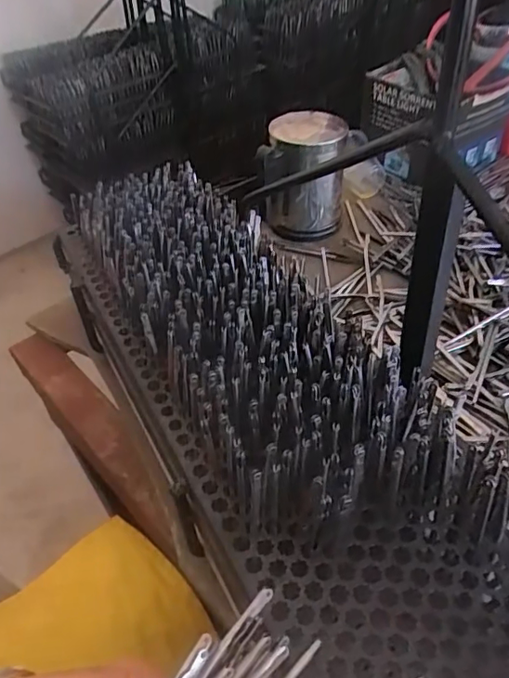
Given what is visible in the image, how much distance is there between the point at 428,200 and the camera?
23.6 cm

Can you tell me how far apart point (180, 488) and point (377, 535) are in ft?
0.346

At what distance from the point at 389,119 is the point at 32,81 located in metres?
0.762

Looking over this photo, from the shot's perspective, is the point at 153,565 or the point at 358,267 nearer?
the point at 153,565

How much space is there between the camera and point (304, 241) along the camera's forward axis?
1.879ft

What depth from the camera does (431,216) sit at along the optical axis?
9.41 inches

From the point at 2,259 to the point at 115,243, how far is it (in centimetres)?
125.0

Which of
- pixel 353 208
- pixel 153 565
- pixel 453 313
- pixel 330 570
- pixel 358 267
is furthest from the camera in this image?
pixel 353 208

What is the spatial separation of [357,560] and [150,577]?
192 millimetres

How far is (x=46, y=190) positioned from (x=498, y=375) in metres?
1.200

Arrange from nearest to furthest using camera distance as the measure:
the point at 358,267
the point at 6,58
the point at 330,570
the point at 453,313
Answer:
1. the point at 330,570
2. the point at 453,313
3. the point at 358,267
4. the point at 6,58

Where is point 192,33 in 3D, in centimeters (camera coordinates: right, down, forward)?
(-13.6, -67.1, 115.5)

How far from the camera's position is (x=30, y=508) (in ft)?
3.050

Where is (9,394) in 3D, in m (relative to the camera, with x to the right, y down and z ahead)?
(-0.514, 0.116, 1.104)

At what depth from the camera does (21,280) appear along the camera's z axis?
1345mm

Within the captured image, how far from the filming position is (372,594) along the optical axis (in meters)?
0.233

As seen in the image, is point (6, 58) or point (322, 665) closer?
point (322, 665)

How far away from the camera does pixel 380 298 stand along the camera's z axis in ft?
1.567

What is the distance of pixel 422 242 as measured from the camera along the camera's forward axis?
25.1 centimetres

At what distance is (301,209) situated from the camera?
0.555 m

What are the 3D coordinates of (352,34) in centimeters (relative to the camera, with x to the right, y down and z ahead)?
(23.3, -72.4, 125.1)

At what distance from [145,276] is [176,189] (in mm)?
113

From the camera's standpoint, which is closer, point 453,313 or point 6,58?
point 453,313
